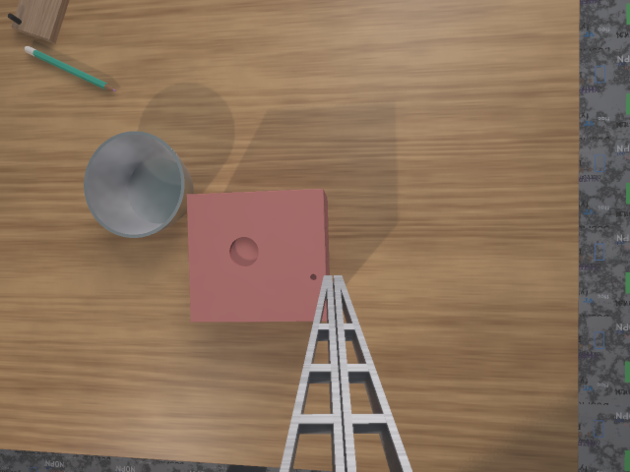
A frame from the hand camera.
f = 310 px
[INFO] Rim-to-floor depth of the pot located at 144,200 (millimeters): 45 millimetres
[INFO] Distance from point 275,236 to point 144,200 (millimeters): 194 millimetres
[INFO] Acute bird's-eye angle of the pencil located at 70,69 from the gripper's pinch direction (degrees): 26°
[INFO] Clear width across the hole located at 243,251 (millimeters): 28 millimetres
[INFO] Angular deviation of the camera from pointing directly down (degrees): 5°
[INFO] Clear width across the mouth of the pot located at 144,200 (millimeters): 105 millimetres
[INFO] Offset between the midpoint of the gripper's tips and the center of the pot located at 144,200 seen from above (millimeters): 227 millimetres
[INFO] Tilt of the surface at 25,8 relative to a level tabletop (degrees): 0°
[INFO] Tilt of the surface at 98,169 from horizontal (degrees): 76°
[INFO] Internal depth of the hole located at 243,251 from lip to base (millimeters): 5 millimetres
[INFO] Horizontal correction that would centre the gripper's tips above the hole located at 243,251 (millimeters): 87 millimetres
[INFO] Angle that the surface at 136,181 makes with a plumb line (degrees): 90°
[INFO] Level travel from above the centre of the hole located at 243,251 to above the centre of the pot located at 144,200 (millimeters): 145 millimetres
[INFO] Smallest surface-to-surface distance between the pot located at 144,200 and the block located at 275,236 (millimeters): 17 millimetres
